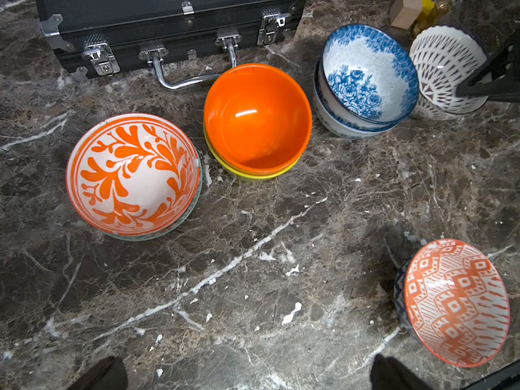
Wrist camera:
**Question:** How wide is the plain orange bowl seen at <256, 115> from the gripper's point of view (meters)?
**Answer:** 0.110m.

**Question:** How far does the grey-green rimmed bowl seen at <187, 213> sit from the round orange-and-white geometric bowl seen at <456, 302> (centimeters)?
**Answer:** 31.5cm.

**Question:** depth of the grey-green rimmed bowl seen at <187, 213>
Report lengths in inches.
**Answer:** 9.4in.

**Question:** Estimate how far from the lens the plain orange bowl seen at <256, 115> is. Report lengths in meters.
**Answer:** 0.296m.

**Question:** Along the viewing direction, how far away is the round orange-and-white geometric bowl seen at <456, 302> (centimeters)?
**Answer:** 29.6cm.

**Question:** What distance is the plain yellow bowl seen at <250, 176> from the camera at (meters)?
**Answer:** 0.262m.

